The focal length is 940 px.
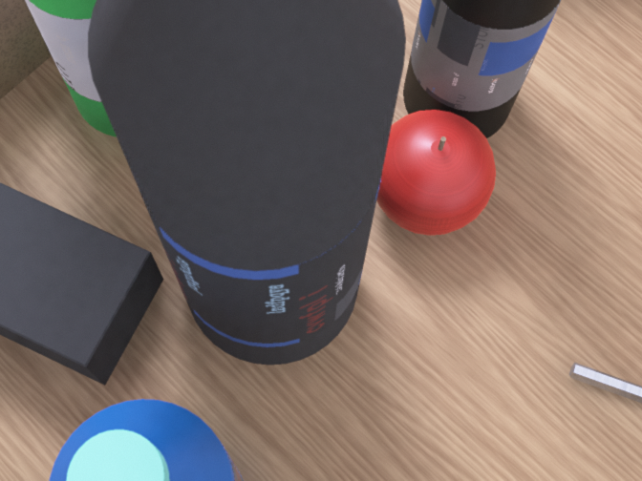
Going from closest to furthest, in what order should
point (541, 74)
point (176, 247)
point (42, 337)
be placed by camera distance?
point (176, 247)
point (42, 337)
point (541, 74)

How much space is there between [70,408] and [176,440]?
149 millimetres

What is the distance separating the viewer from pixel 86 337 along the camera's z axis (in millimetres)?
424

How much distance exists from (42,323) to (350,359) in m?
0.15

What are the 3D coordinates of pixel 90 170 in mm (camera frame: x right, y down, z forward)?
(-122, -37, 499)

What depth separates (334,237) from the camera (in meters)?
0.31

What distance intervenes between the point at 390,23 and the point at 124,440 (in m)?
0.15

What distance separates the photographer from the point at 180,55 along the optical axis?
0.23m

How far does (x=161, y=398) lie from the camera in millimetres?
460

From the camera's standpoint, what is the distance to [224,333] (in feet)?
1.39

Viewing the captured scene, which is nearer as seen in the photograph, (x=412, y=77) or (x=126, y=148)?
(x=126, y=148)

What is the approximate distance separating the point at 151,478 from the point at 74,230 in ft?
0.58

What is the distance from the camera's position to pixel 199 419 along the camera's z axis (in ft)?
1.14

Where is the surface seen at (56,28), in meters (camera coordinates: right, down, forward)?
(-0.114, -0.092, 0.408)

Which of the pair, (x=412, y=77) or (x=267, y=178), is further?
(x=412, y=77)

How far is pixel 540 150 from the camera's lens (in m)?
0.51

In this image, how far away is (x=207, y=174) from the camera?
0.808ft

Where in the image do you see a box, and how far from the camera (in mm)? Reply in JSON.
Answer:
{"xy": [24, 267], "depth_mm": 434}
